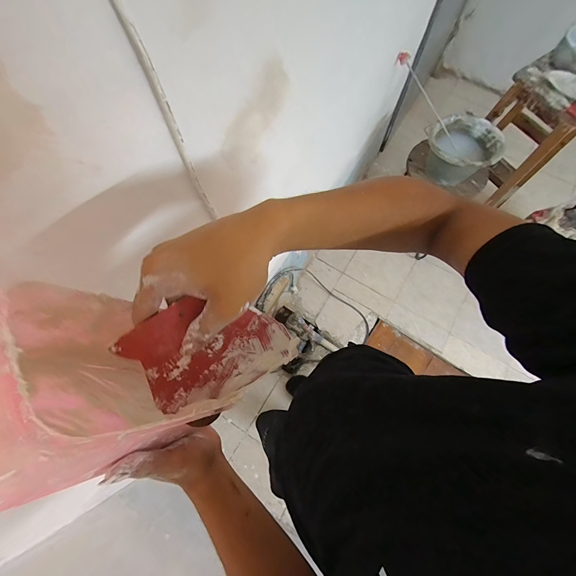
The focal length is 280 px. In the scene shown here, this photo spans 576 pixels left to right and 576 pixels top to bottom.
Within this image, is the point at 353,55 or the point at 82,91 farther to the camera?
the point at 353,55

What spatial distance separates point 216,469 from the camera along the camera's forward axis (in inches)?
10.43

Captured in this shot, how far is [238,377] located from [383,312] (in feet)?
3.979

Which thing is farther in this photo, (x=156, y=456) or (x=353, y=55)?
(x=353, y=55)

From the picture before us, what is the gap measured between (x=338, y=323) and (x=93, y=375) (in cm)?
117.0

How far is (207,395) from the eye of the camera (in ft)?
0.808

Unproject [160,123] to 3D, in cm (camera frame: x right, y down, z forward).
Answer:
(-13.1, -16.9, 29.0)

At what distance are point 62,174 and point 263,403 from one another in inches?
44.41

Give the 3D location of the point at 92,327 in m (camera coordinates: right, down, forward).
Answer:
(-0.154, 0.031, 0.222)

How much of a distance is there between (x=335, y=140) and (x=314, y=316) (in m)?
1.059

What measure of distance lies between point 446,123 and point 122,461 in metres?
1.254

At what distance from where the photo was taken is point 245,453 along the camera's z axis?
3.837ft

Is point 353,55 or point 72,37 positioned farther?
point 353,55

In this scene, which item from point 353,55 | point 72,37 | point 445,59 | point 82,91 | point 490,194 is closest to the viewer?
point 72,37

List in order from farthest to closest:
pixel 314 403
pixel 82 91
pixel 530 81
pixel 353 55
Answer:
pixel 353 55, pixel 530 81, pixel 314 403, pixel 82 91

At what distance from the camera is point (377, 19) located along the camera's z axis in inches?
44.22

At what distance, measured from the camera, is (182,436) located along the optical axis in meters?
0.245

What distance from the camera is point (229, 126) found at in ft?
1.287

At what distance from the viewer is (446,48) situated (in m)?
1.578

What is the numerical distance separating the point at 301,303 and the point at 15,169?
1206 millimetres

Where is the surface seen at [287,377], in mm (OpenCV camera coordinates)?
(-3, 404, 1273)

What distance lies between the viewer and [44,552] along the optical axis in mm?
524

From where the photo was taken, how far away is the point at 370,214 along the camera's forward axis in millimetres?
241
